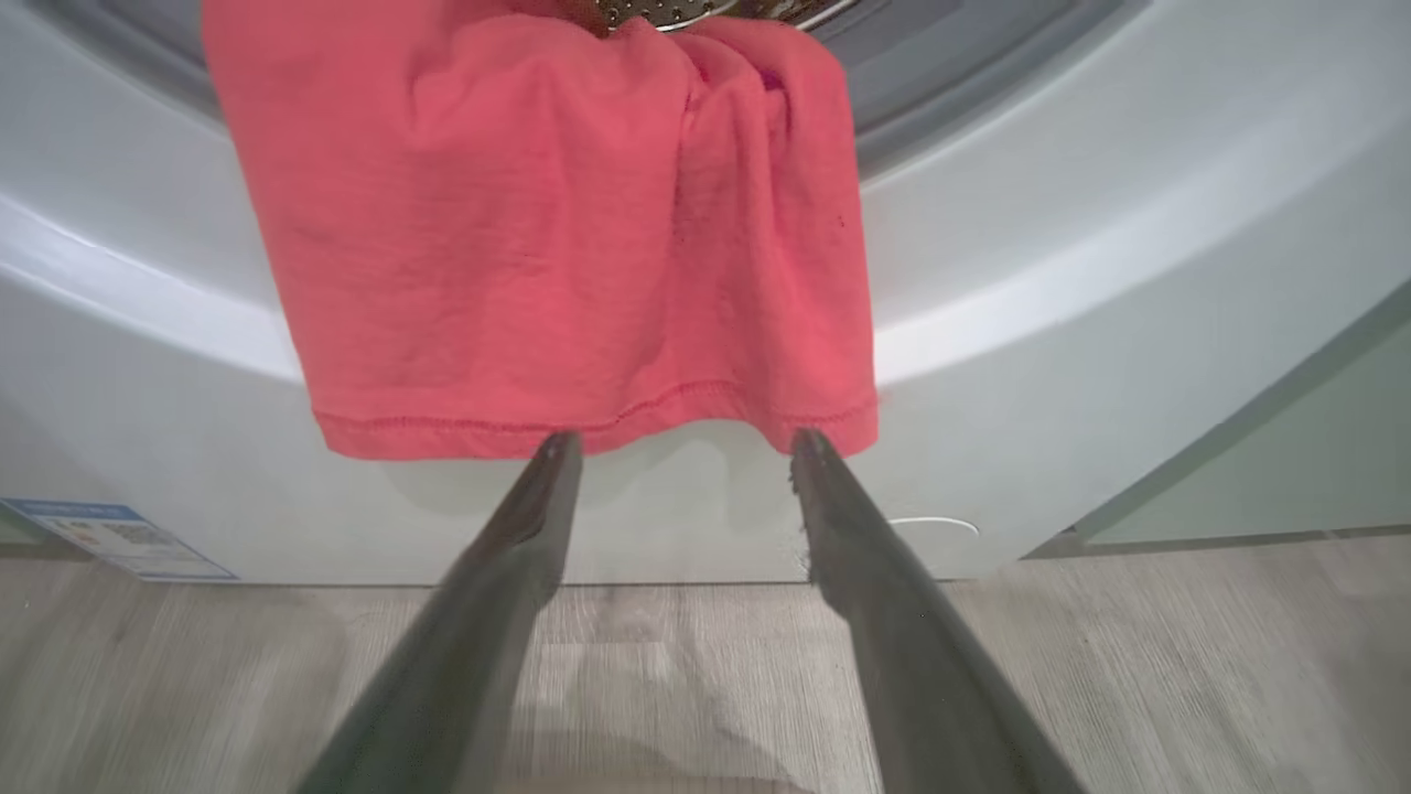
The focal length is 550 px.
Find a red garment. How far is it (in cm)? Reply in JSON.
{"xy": [551, 221], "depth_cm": 14.7}
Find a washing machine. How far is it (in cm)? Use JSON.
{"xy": [1103, 275], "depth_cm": 17.4}
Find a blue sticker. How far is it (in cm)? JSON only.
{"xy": [121, 535], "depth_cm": 28.2}
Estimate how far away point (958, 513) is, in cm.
30.8
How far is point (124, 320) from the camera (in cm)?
16.2
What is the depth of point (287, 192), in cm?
13.1
